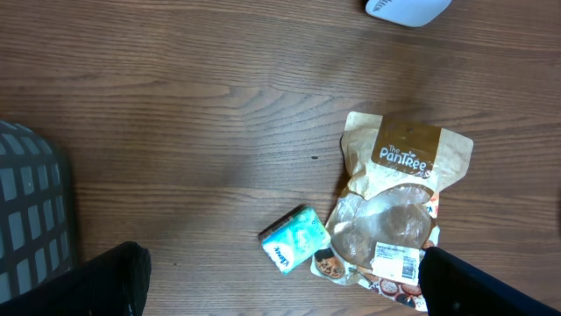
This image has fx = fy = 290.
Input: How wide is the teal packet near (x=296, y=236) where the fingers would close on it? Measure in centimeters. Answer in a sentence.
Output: My estimate is 7.4 cm.
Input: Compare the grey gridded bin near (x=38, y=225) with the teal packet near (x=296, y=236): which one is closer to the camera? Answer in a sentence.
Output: The grey gridded bin is the nearer one.
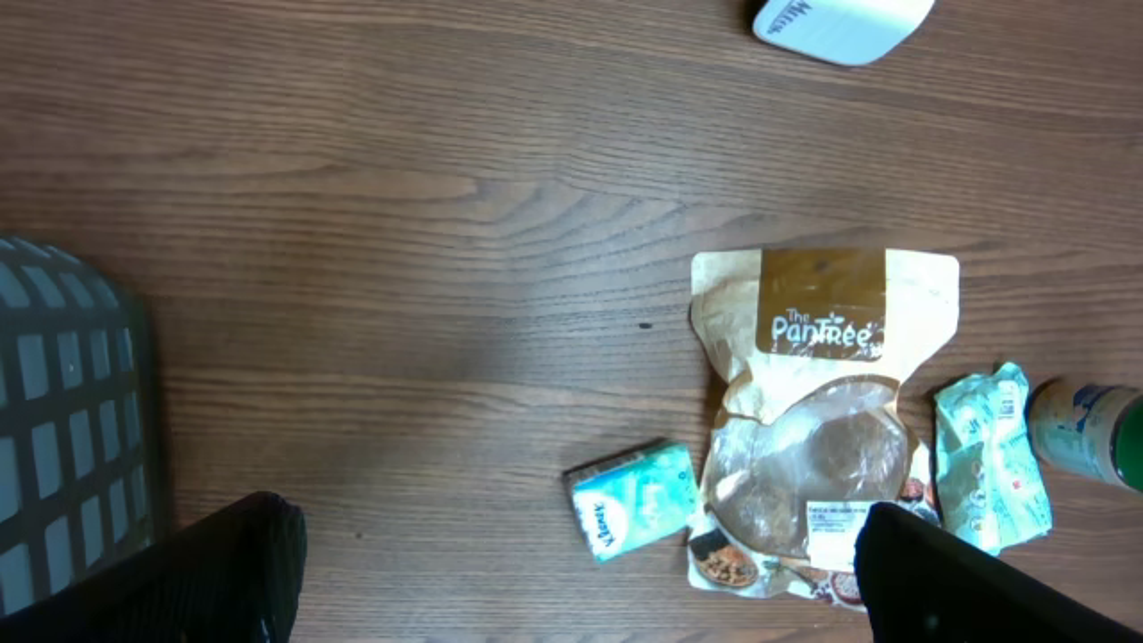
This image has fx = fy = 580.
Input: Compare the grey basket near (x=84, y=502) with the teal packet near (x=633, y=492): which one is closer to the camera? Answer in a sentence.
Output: The grey basket is the nearer one.
